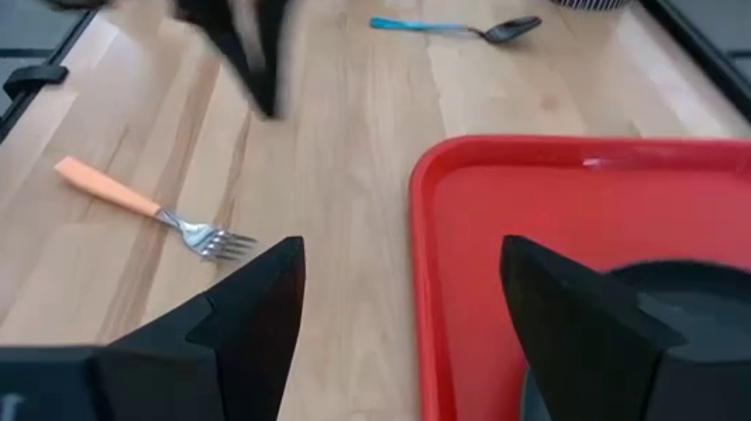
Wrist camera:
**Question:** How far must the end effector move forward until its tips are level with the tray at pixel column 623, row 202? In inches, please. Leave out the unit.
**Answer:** 9.2

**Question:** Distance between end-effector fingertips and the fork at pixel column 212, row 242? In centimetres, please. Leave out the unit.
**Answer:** 25.6

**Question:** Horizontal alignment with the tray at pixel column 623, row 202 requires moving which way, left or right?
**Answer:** right

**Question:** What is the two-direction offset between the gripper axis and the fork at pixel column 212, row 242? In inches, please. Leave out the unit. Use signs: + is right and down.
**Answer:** (-4.6, 4.3)

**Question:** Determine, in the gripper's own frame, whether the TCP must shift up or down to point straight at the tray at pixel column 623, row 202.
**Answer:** down

